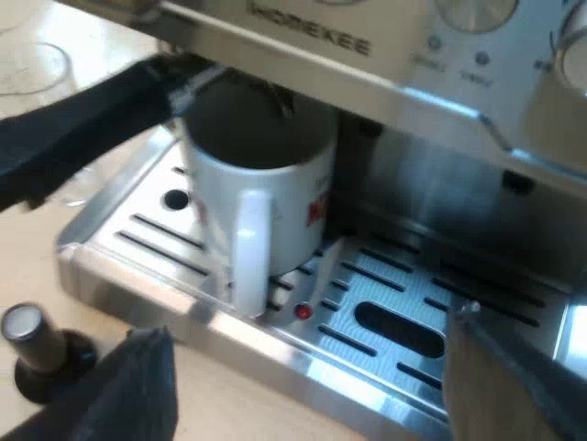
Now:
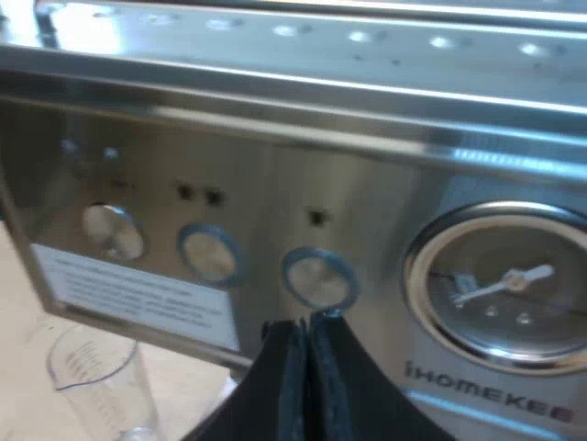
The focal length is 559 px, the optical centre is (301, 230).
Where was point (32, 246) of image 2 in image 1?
out of view
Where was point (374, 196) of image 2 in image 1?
out of view
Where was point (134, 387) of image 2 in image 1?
hidden
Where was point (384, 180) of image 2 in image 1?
out of view
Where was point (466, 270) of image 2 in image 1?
out of view
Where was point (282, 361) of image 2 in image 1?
on the gripper
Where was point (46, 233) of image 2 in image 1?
out of view
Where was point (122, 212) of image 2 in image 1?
out of view
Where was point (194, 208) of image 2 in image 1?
out of view
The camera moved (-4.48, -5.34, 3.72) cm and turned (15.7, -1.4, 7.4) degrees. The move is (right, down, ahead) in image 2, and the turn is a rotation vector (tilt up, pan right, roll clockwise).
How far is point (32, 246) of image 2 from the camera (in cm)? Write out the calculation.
Same point in image 1: out of view, so can't triangulate
Depth by eye: about 18.1 cm
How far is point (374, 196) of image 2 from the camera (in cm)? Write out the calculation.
Same point in image 1: out of view, so can't triangulate
Depth by eye: about 11.8 cm
